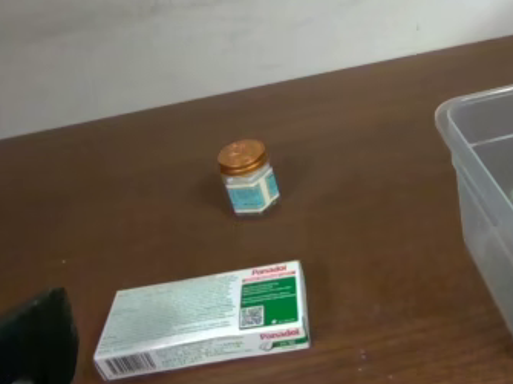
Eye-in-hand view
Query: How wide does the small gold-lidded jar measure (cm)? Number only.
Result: 3.9
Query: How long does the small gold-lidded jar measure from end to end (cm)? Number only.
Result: 6.1
